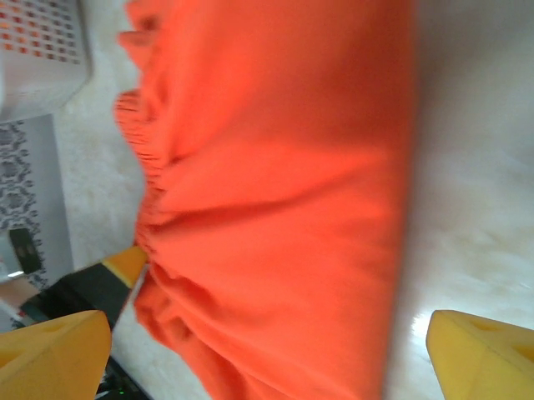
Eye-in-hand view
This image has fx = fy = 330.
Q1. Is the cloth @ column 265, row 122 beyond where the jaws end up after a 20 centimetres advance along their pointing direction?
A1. no

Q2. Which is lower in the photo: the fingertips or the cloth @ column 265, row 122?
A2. the fingertips

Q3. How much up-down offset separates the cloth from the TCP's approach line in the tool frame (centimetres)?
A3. up 3.7

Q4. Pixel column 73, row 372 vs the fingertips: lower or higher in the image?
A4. lower

